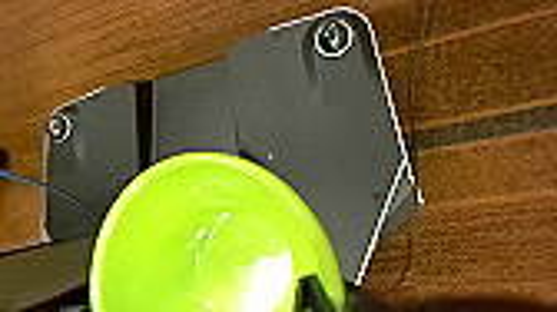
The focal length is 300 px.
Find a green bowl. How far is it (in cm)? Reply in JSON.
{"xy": [210, 240], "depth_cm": 16.9}
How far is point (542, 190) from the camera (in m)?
0.575
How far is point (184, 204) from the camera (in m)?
0.153
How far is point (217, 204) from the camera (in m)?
0.160
